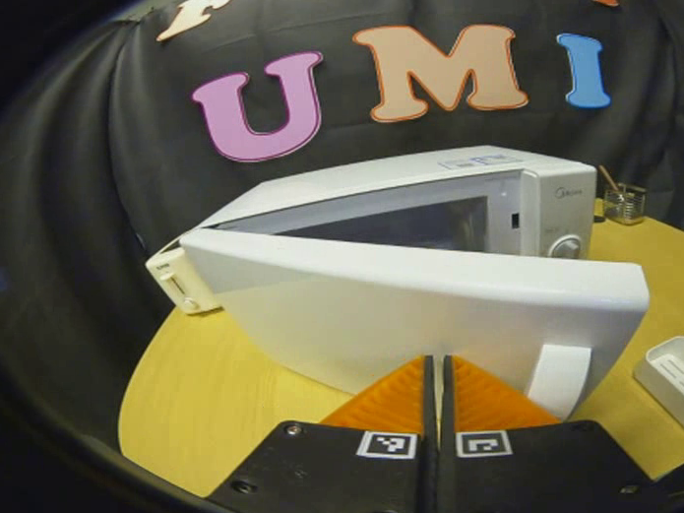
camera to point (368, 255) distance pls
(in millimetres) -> about 147mm
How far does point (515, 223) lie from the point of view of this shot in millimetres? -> about 279mm
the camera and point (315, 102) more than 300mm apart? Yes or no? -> yes
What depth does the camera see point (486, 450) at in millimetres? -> about 61mm
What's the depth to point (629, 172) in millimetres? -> about 489mm
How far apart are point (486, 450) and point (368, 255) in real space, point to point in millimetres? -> about 106mm
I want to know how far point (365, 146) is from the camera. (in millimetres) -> about 624mm
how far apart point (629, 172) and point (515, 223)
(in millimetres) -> about 571mm
